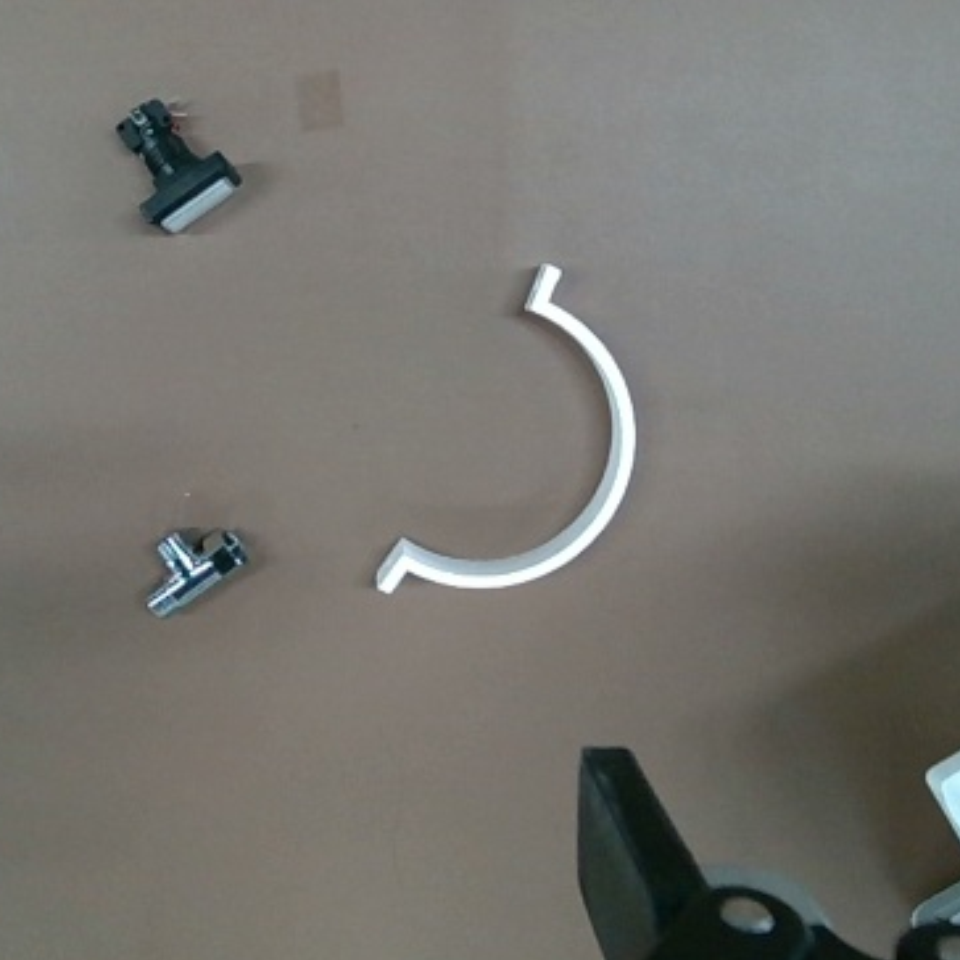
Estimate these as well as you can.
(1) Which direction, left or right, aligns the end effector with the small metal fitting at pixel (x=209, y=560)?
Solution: Left.
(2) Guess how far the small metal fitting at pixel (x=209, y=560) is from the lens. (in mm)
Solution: 552 millimeters.
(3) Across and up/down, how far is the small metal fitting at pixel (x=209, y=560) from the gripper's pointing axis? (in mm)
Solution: 65 millimeters to the left and 64 millimeters down.
